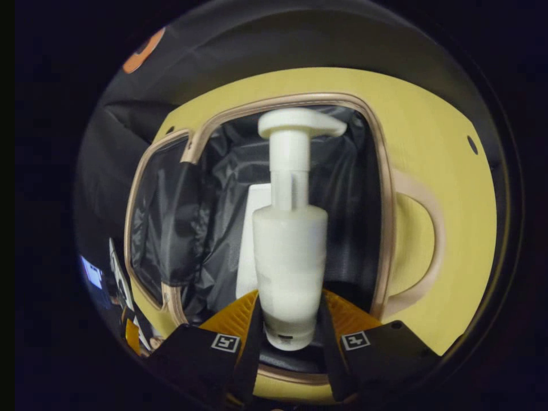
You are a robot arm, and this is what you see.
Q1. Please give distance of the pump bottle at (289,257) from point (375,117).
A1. 0.168 meters

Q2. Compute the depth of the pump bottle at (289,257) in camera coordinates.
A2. 0.089 meters

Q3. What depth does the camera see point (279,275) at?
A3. 0.091 meters

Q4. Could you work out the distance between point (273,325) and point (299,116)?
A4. 0.141 meters

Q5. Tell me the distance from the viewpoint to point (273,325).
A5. 0.100 meters

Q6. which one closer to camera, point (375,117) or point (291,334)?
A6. Point (291,334)

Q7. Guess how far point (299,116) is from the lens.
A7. 0.084 meters

